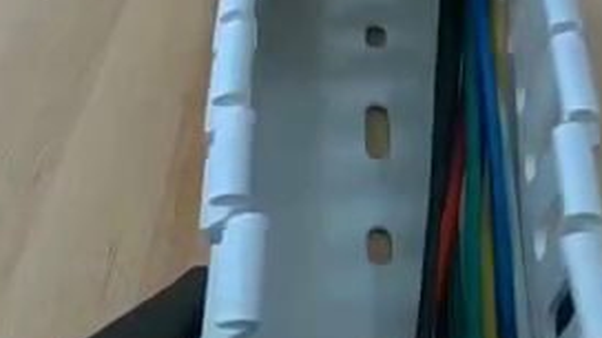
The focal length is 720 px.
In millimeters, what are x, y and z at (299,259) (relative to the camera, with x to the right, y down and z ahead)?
(0, 16, 125)

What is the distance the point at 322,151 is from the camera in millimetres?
136

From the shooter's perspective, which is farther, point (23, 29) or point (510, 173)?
point (23, 29)

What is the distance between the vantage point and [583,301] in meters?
0.08

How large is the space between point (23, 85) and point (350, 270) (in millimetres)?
85

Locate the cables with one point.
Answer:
[472,215]

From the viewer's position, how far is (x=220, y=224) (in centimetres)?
8.4

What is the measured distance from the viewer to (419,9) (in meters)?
0.15

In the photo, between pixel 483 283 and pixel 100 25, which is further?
pixel 100 25

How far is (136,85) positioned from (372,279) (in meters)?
0.07

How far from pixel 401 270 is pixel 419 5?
0.06 m

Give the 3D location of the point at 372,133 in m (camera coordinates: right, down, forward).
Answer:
(0.014, -0.007, 0.138)

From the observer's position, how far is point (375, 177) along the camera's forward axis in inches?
5.22

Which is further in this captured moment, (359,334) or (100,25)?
(100,25)

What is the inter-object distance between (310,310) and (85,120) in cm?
6.7

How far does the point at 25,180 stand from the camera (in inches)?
5.74

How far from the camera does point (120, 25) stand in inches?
6.60

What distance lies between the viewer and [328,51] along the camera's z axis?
14.7 centimetres
